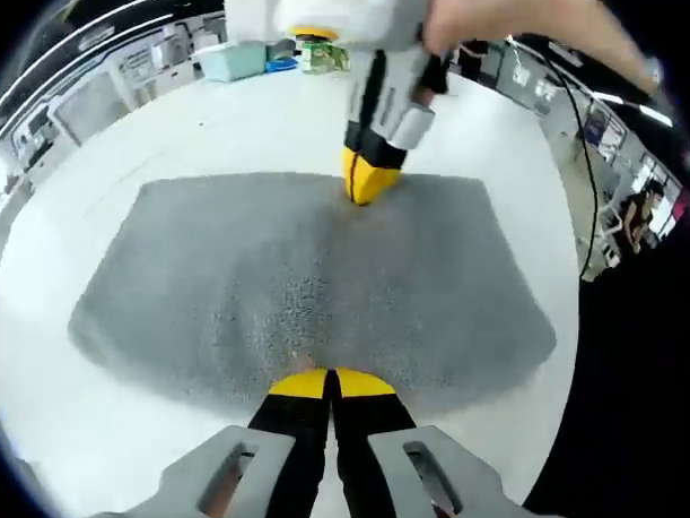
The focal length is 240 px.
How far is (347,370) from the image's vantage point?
0.104 m

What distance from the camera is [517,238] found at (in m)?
0.206

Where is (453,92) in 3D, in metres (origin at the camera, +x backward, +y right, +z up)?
(-0.598, 0.366, 0.558)

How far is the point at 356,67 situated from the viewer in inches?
5.41

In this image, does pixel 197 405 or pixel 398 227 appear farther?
pixel 398 227

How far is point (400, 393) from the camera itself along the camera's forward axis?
117 mm

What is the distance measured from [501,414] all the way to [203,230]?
10.43 inches

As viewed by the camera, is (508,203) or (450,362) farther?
(508,203)

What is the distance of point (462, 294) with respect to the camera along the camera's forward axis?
0.519ft

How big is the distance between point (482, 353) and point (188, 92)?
0.890 meters

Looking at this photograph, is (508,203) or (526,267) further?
(508,203)

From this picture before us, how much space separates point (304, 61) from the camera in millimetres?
521

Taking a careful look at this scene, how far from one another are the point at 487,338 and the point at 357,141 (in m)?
0.172

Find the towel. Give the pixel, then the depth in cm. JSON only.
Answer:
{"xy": [249, 268], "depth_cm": 15.5}

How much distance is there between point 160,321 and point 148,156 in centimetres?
29.5

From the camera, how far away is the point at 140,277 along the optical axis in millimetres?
140

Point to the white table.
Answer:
[89, 439]

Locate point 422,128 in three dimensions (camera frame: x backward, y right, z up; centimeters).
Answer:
(-12.5, 4.8, 8.0)

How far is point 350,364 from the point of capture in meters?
0.124
